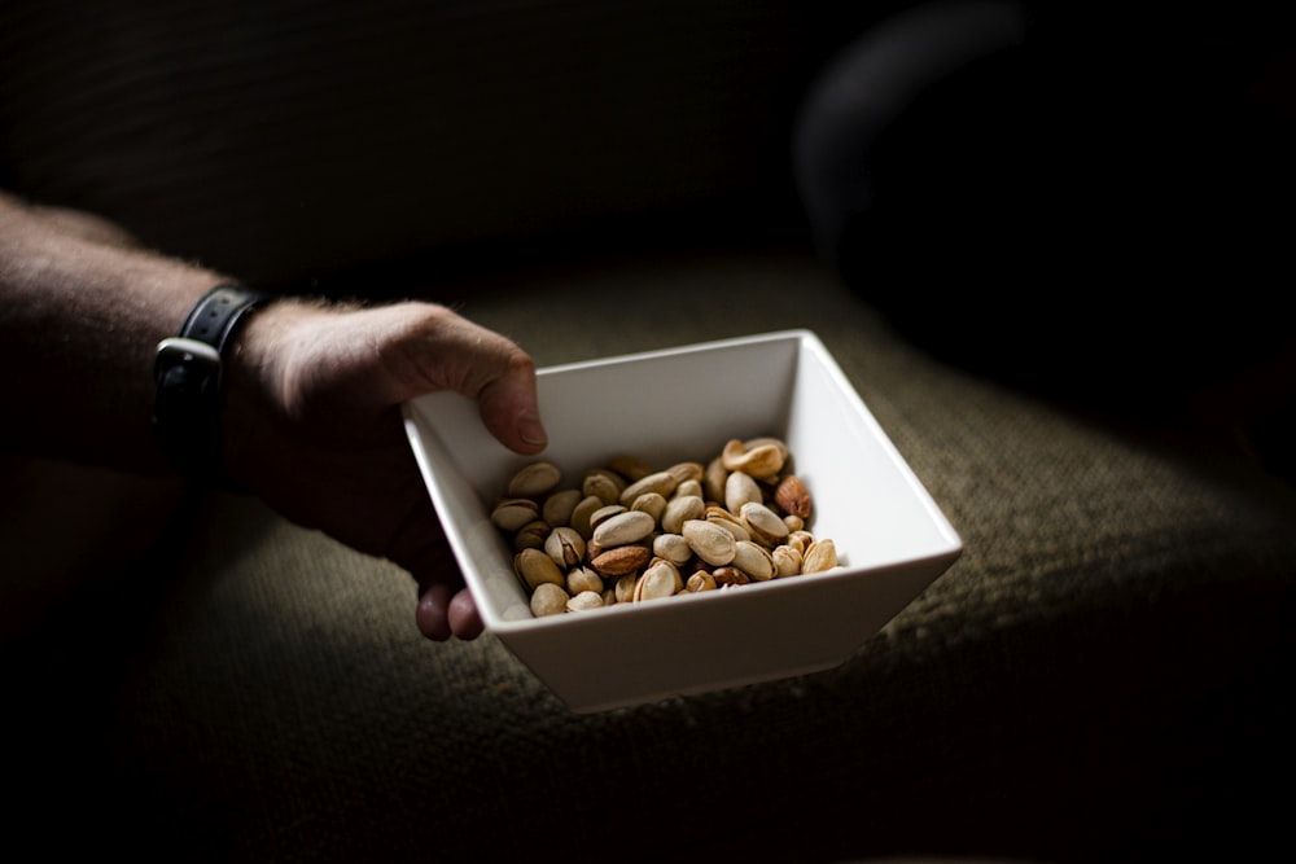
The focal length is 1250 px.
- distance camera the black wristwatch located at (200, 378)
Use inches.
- 16.0 inches
